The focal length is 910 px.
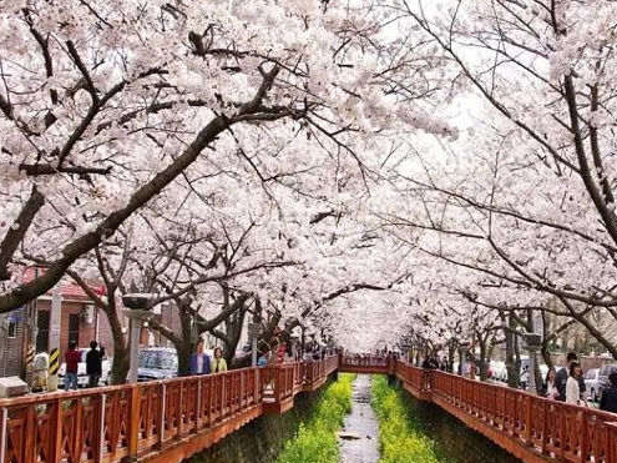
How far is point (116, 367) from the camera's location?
16.5 meters

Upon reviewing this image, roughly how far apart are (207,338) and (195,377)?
47445 millimetres

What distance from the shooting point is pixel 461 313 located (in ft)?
92.4

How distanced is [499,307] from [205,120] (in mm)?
7221

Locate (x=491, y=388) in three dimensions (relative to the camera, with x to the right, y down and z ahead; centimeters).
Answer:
(390, 334, 1930)

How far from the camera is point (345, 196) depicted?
47.1ft

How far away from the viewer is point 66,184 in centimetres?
836

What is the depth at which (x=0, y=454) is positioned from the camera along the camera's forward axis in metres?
6.98

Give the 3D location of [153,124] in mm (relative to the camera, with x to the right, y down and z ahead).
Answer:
(-2061, -1436, 12282)

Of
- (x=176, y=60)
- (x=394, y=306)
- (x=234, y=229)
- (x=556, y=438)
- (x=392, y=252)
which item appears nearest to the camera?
(x=176, y=60)

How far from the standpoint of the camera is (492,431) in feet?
60.4

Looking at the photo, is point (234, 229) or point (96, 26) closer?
point (96, 26)

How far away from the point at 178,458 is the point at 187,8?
769 centimetres

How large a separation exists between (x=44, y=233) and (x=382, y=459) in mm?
15917

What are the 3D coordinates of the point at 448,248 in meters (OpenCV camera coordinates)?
(3.02, 0.38, 19.56)

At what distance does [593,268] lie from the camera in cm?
1663

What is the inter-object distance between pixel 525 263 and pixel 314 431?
17051 millimetres

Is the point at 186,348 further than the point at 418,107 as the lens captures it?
Yes

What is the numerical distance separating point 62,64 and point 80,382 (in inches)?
799

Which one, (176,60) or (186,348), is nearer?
(176,60)

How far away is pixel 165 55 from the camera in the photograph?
24.9 feet

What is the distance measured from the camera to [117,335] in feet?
52.3

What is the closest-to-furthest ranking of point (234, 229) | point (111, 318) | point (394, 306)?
point (111, 318) → point (234, 229) → point (394, 306)
